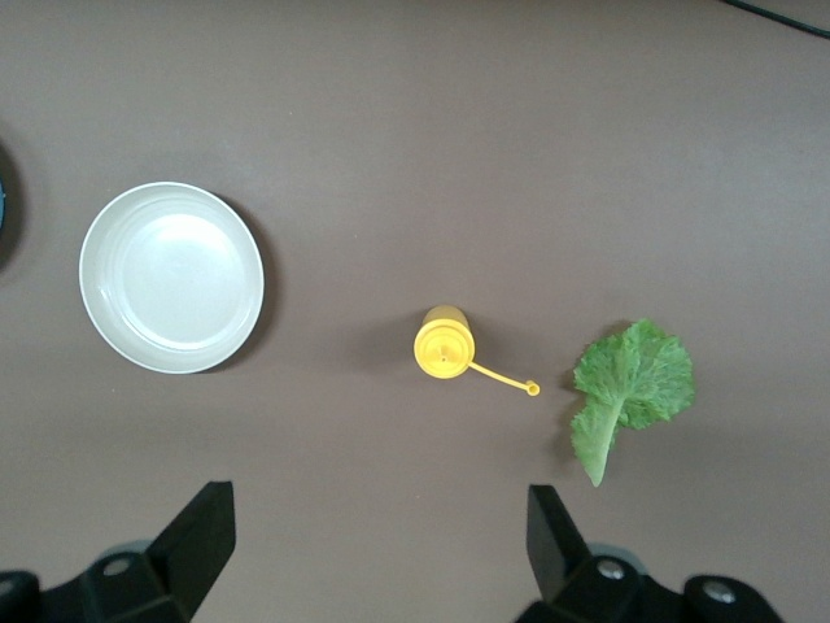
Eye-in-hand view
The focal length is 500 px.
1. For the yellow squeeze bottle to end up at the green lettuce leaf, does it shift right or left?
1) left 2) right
2
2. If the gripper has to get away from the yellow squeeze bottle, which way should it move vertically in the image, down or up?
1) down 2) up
1
